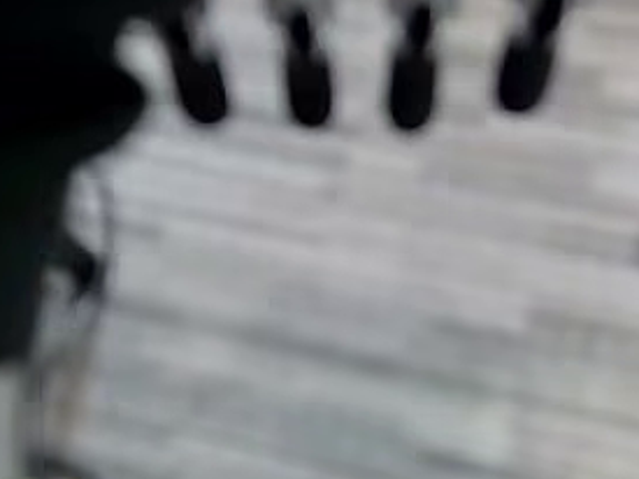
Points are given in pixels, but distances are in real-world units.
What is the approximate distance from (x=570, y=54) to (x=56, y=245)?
67.1 centimetres

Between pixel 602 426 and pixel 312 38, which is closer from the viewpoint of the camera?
pixel 312 38

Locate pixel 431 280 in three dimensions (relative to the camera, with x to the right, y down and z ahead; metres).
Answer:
(0.098, 0.035, 0.629)

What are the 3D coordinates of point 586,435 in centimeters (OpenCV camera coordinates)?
(20.8, 15.2, 55.1)

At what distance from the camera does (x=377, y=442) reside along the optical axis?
1.878 ft

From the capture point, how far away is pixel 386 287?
0.632m

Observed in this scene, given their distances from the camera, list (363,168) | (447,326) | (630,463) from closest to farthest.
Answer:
1. (630,463)
2. (447,326)
3. (363,168)

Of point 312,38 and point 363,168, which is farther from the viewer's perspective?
point 363,168

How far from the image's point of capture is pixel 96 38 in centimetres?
11.6

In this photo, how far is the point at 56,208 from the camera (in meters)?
0.136

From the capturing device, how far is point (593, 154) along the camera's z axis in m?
0.664

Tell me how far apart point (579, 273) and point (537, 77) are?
17.48 inches

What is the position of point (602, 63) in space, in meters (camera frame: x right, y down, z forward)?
(0.281, -0.174, 0.707)

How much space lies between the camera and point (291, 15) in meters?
0.209

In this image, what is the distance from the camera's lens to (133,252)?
67.7cm

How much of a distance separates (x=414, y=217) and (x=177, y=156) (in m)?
0.236

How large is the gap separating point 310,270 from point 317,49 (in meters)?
0.435

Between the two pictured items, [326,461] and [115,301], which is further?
[115,301]

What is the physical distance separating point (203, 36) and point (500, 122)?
52.6cm

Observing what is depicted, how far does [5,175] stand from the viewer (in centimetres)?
12.3

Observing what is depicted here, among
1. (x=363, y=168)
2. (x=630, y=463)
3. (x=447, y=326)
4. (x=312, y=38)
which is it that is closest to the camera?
(x=312, y=38)

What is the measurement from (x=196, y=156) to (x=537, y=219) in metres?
0.326

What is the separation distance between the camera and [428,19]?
0.679 ft
